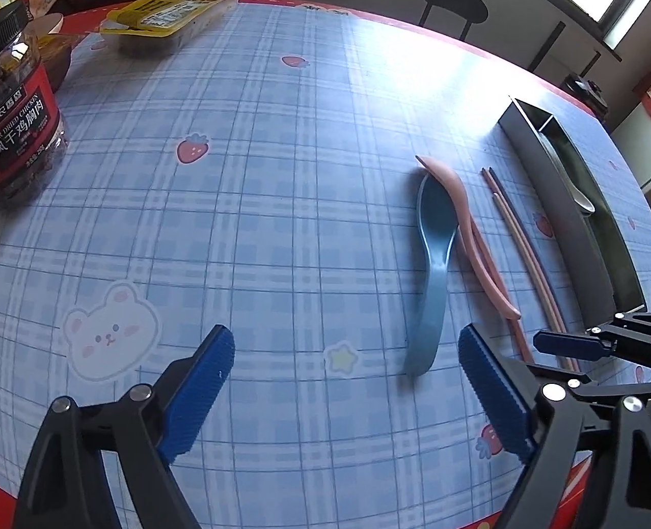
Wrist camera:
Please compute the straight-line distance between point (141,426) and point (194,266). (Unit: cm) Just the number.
12.7
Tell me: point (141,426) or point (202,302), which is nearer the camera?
point (141,426)
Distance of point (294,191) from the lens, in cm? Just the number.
21.0
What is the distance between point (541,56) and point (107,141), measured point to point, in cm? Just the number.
170.1
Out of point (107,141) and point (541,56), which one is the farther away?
point (541,56)
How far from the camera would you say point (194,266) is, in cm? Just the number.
17.4
